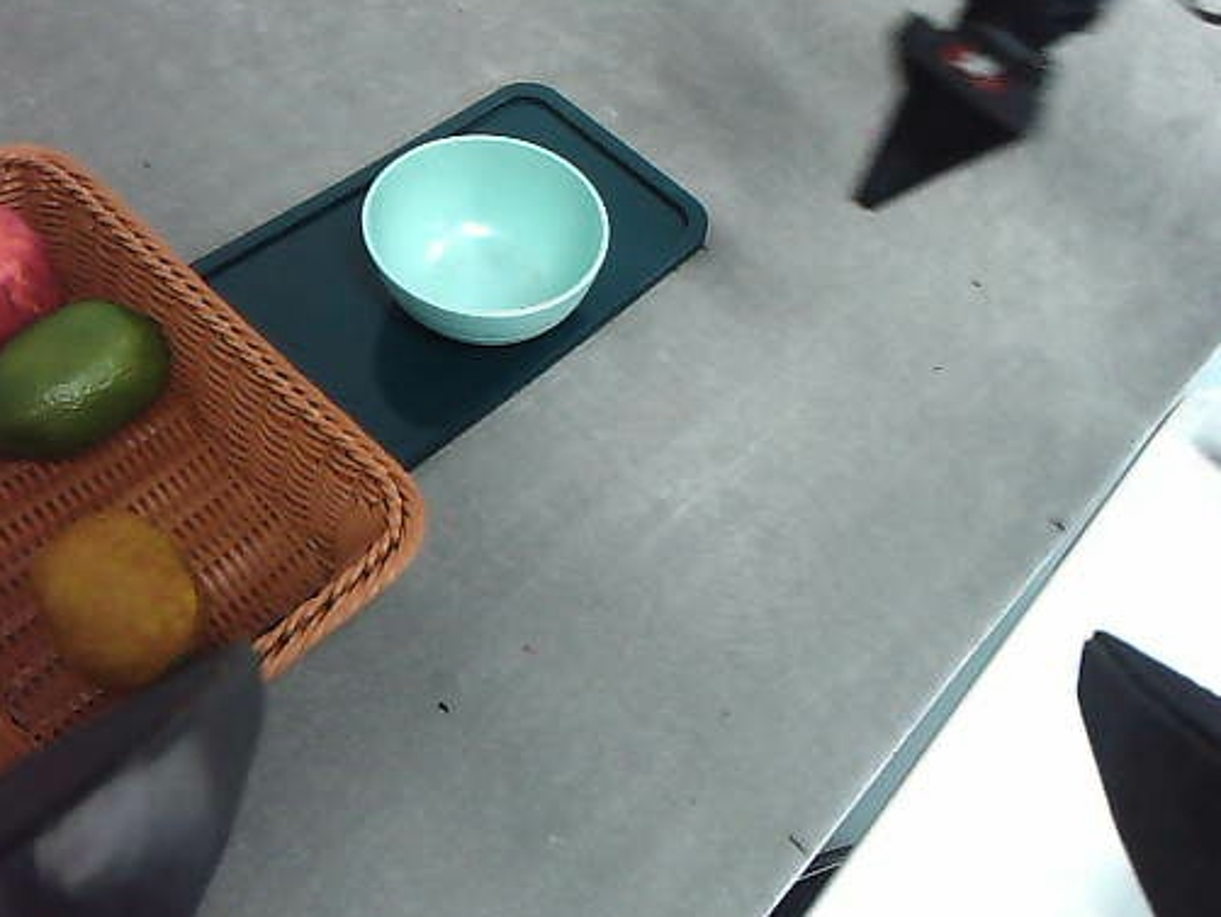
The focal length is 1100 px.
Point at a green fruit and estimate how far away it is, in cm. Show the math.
Position in the image: (69, 378)
Edges: (30, 329), (103, 438)
Size in pixels = sqrt((103 - 30)^2 + (438 - 329)^2) = 131 px
Real size ≈ 5.3 cm
Depth = focal length * real size / size in pixels = 1100 * 5.3 / 131 = 44.5 cm
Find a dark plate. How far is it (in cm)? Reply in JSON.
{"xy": [653, 227], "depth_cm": 63.9}
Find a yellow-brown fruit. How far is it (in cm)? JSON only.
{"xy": [117, 597], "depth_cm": 41.6}
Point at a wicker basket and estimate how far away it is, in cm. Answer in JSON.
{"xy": [293, 475], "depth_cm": 48.2}
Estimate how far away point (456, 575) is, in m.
0.503
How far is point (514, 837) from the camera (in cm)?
44.5
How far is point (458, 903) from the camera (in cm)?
42.9
